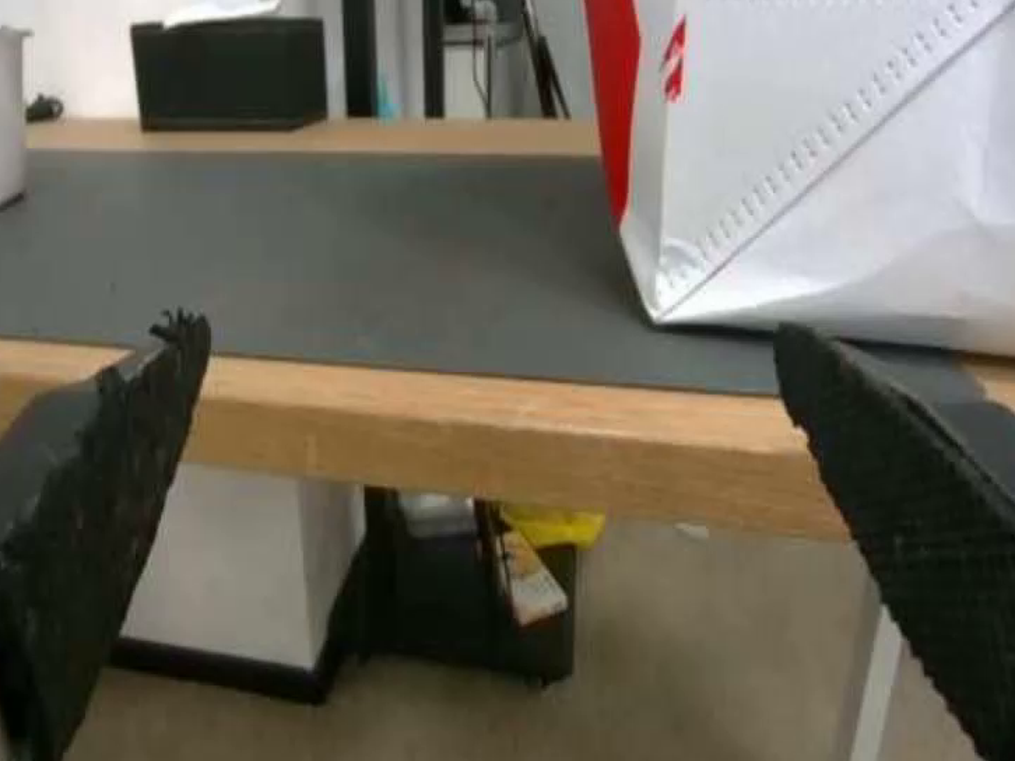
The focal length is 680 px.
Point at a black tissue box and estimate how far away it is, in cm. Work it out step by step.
Location: (221, 74)
Opposite edges: (136, 79), (324, 71)
Apparent size = √((324 − 136)² + (79 − 71)²) = 188 px
True size ≈ 22.2 cm
Depth = focal length × true size / apparent size = 680 × 22.2 / 188 = 80.3 cm
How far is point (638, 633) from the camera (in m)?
1.28
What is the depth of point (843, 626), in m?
1.32
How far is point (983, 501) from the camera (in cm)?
7.8
